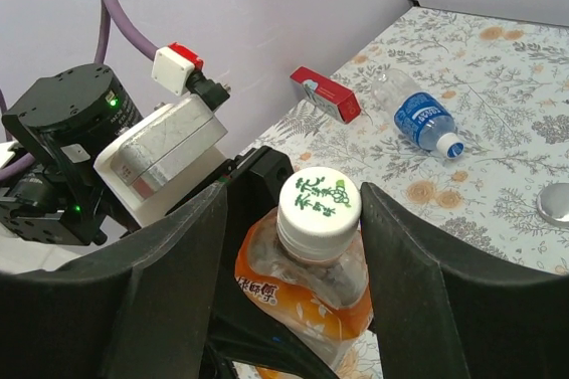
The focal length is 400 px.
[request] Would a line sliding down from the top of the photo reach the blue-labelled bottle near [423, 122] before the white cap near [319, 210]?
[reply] yes
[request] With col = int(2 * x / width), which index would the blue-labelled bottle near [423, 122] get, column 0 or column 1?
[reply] column 1
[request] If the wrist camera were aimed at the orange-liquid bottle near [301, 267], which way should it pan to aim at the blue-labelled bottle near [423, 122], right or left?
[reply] right
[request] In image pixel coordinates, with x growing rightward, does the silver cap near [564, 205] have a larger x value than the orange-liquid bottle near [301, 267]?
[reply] yes
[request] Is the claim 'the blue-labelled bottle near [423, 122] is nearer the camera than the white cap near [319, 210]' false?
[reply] yes
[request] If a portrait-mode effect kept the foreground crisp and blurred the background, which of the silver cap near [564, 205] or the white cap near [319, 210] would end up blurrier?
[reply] the silver cap
